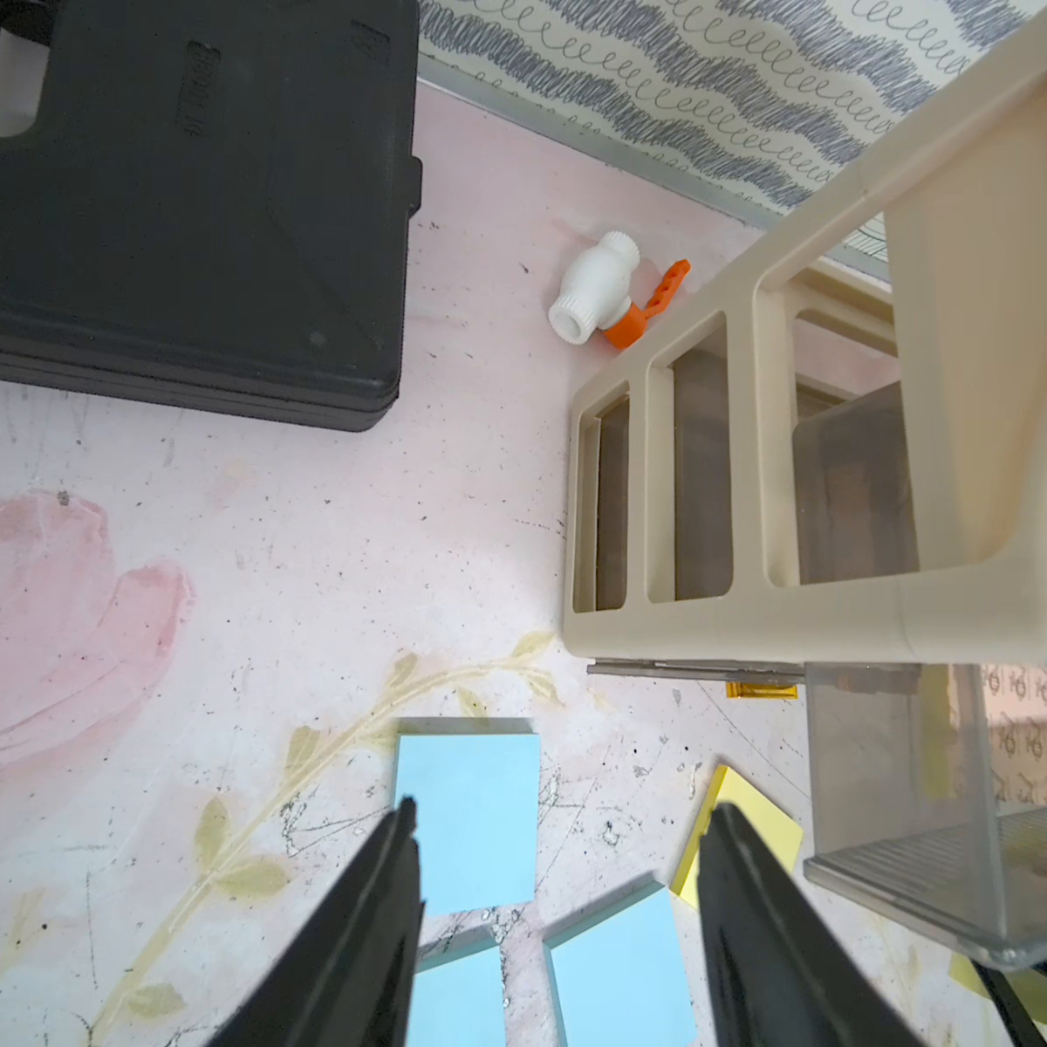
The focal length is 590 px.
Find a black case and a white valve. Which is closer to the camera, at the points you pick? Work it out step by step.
Black case: at (162, 249), depth ≈ 23.4 cm
White valve: at (593, 303), depth ≈ 37.4 cm
Compare the depths: 23.4 < 37.4
Closer: black case
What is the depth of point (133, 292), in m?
0.226
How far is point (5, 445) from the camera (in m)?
0.251
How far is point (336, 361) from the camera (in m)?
0.258
